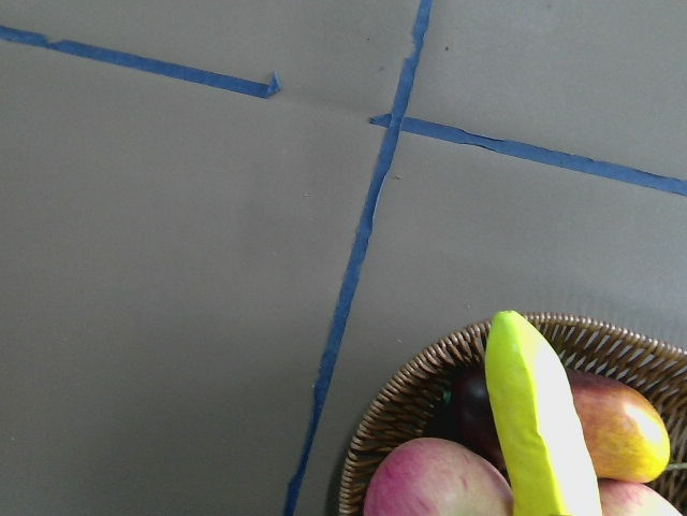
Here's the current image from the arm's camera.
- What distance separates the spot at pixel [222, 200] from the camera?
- around 13.9 in
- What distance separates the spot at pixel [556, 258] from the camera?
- around 13.0 in
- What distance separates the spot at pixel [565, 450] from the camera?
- around 8.8 in
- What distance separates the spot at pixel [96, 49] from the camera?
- around 14.5 in
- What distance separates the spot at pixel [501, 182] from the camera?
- around 13.2 in
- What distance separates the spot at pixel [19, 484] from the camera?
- around 13.9 in
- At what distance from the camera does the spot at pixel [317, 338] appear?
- around 13.4 in
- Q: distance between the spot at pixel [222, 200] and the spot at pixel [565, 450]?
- around 10.2 in
